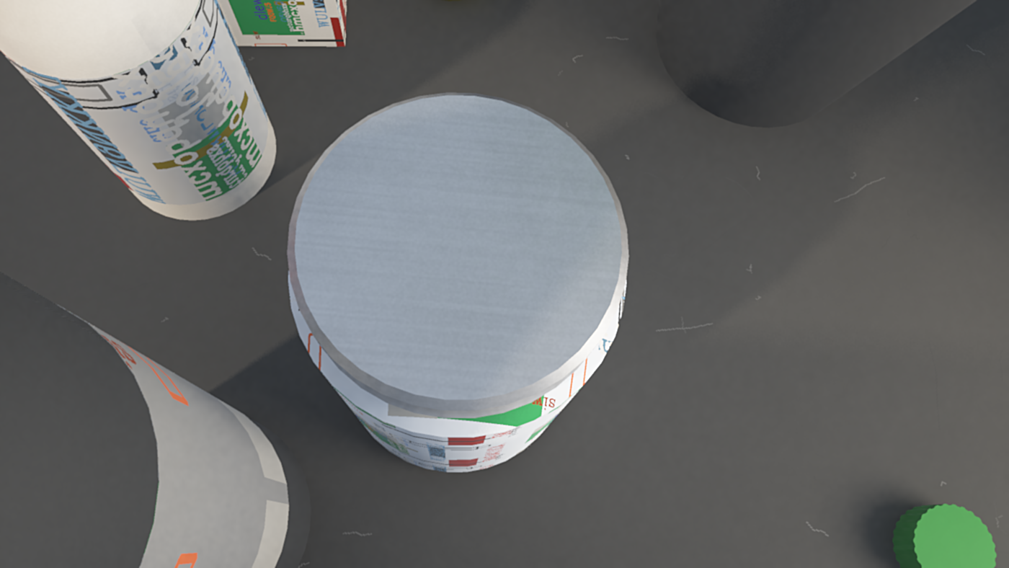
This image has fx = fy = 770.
> What's the depth to the jar @ (x=457, y=274)? In cm, please. No need to be exact.
17
> Is the spot at (x=194, y=58) in front of the spot at (x=490, y=384), as seen from the camera? (yes/no)
No
> Which of the spot at (x=937, y=522) and the spot at (x=135, y=34) is at the greater distance from the camera?
spot at (x=937, y=522)
> Range to the spot at (x=745, y=447)? In cm, please. No need to be exact.
29
> Say the depth of the spot at (x=264, y=82). In cm, please. No need to be exact.
33
